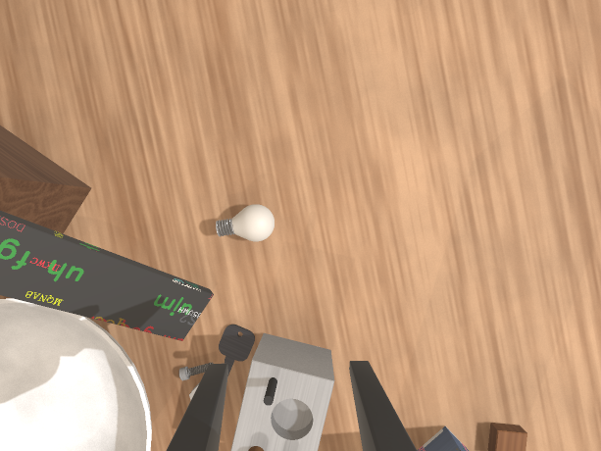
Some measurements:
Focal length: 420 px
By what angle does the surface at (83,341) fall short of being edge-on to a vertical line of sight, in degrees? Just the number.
60
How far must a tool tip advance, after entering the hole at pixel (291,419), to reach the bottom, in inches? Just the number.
0.4
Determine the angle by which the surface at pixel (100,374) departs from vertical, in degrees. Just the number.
86
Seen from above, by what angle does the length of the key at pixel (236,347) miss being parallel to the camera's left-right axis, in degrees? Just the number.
67
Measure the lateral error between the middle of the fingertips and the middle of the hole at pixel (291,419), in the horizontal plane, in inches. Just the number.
2.7
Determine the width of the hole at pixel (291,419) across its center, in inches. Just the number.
1.0
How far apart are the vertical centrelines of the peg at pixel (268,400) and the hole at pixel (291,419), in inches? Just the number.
1.0
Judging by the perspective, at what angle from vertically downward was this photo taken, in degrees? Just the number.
2
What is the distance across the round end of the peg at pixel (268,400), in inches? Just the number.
0.2
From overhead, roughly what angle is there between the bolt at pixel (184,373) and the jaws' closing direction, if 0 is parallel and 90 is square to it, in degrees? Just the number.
15
